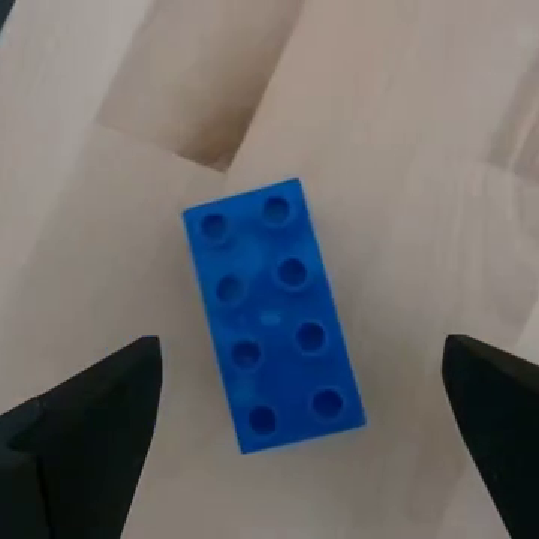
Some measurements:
<question>What's the camera depth reading for the blue block?</question>
<answer>12.2 cm from the camera.</answer>
<question>For my lab report, what is the width of the blue block?</question>
<answer>Looks like 3.2 cm.</answer>
<question>Give an estimate of the overall length of the blue block.</question>
<answer>That's around 6.5 cm.</answer>
